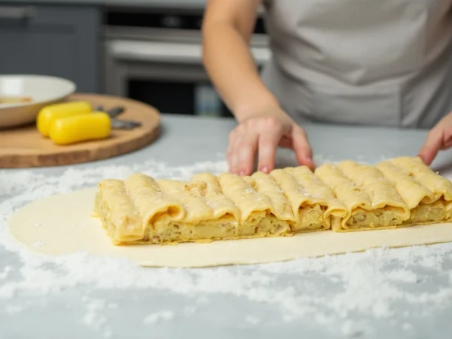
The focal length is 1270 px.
[request] How far is the point at [330, 51] beyond the yellow butter stick at [81, 128] as seen from the camera?
A. 3.3 ft
B. 2.0 ft
C. 1.2 ft
D. 0.8 ft
[reply] D
[request] I'm trying to tell which is farther from the camera, the point at [346, 222] or the point at [29, 128].
A. the point at [29, 128]
B. the point at [346, 222]
[reply] A
[request] What's the range from the camera to the point at [340, 249]?
A. 4.1 ft
B. 2.0 ft
[reply] A
